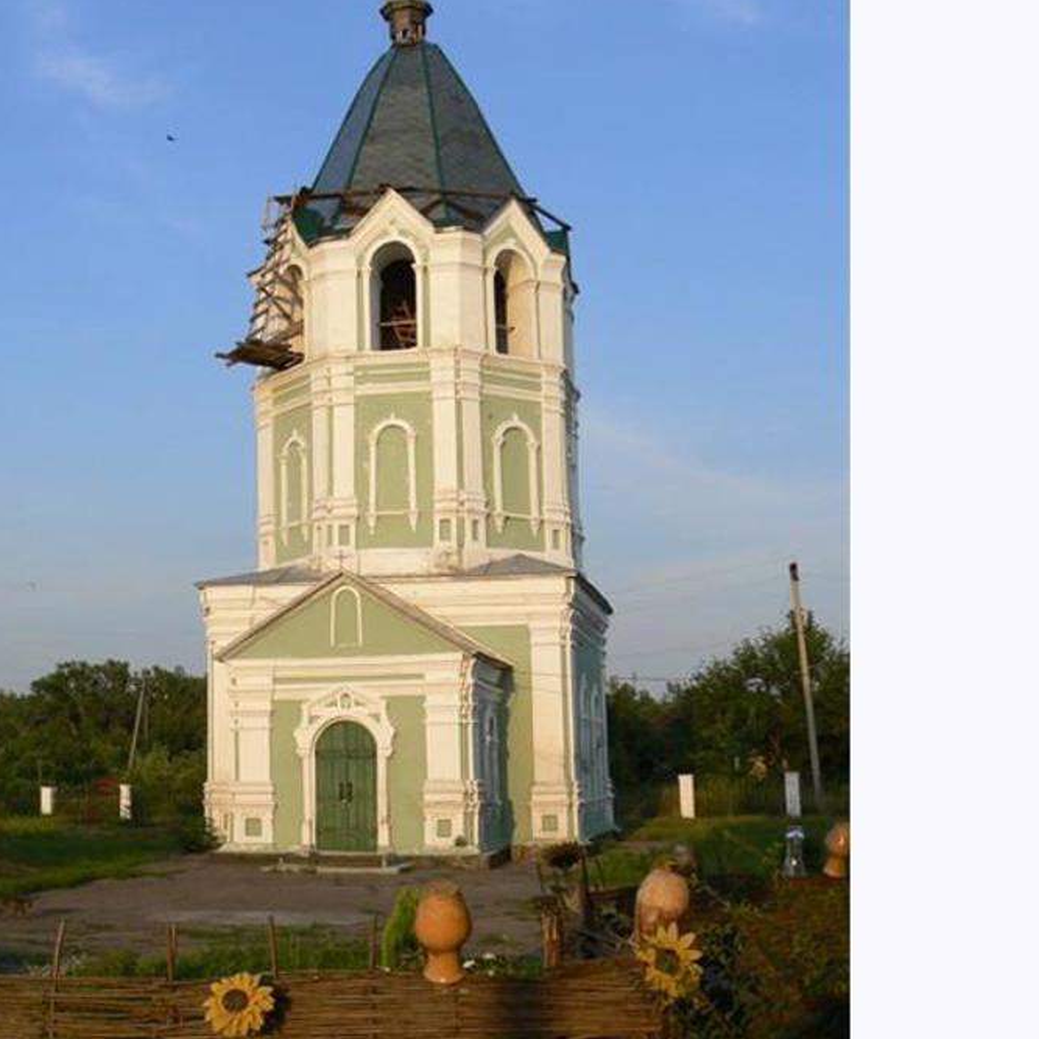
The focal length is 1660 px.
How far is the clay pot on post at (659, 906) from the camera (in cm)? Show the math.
Endpoints: (662, 866), (662, 931)
Actual size ≈ 27.3 cm
Size in the image = 931 − 866 = 65 px
Distance from the camera = focal length × actual size / size in the image = 1660 × 27.3 / 65 = 697.2 cm
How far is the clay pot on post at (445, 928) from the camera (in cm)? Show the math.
Endpoints: (441, 884), (441, 985)
Actual size ≈ 37.2 cm
Size in the image = 985 − 884 = 101 px
Distance from the camera = focal length × actual size / size in the image = 1660 × 37.2 / 101 = 611.4 cm
